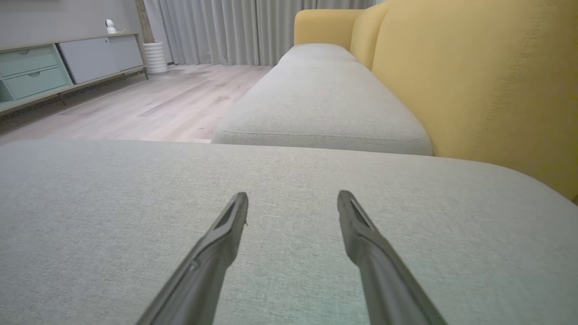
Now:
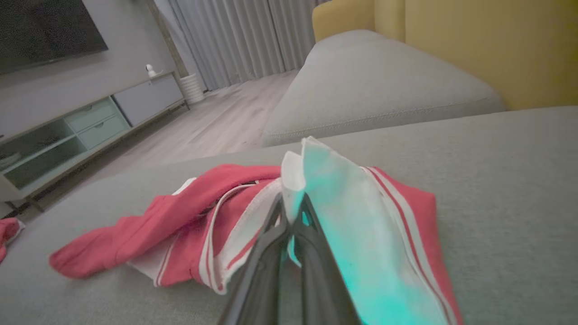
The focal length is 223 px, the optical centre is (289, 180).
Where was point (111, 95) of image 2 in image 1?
[56, 43]
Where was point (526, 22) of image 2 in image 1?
[462, 82]
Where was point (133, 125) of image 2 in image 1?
[77, 83]
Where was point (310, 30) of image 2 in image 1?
[291, 31]
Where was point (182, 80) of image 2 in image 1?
[146, 46]
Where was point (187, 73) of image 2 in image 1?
[152, 39]
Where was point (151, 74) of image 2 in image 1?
[110, 30]
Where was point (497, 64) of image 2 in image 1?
[434, 111]
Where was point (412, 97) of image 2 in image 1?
[359, 124]
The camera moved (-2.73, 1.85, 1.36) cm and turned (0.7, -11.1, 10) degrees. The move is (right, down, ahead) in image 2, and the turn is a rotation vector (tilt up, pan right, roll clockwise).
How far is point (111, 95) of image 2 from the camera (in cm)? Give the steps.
In image 1: (56, 43)
Lens distortion: too large to triangulate
Estimated depth ≈ 192.9 cm
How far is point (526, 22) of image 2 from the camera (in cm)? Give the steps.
In image 1: (462, 82)
Lens distortion: too large to triangulate
Estimated depth ≈ 37.9 cm
